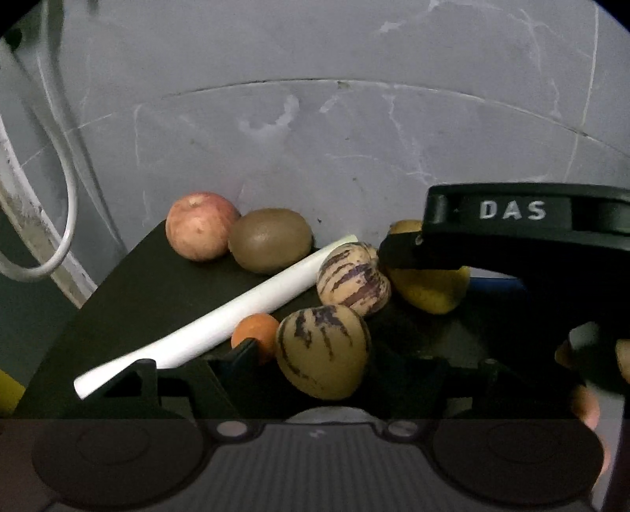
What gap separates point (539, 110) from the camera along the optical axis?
0.339 ft

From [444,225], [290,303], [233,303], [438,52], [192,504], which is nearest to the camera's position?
[192,504]

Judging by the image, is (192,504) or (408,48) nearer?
(192,504)

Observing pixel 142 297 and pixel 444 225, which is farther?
pixel 142 297

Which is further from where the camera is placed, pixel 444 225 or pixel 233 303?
pixel 233 303

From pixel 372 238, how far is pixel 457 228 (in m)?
0.147

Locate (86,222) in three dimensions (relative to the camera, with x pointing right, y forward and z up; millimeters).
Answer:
(-416, 391, 90)

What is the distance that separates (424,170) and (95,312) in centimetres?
30.1

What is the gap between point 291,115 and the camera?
0.564ft

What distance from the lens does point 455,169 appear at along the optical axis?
0.508 feet

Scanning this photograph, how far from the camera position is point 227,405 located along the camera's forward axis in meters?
0.072

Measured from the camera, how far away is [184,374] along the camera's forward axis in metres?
0.088

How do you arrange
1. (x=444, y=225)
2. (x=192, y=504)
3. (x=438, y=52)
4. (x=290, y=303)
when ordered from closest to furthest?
(x=192, y=504)
(x=444, y=225)
(x=438, y=52)
(x=290, y=303)

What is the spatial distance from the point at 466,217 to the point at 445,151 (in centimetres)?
10.0

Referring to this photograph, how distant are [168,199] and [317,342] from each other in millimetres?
263

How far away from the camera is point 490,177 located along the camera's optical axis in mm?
147

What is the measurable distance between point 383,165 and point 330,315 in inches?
3.97

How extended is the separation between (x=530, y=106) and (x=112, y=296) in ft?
1.155

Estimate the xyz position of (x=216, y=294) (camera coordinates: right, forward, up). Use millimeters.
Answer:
(-83, 225, -17)

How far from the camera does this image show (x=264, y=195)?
0.234m

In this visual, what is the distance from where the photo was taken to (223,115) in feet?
0.621

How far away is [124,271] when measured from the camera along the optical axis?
0.820ft

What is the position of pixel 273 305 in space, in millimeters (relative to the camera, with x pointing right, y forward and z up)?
(-30, 193, -22)
